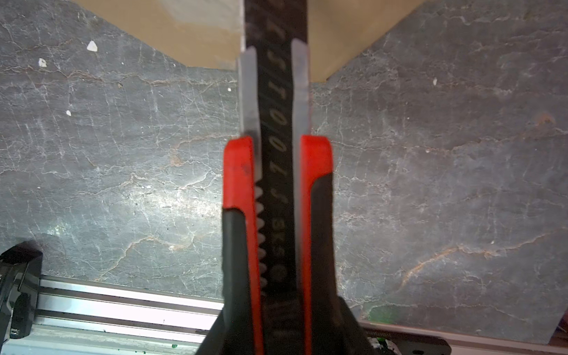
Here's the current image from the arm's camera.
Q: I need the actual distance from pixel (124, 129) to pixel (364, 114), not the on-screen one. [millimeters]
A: 239
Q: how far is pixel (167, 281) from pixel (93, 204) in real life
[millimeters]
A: 112
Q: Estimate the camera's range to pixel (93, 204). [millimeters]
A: 243
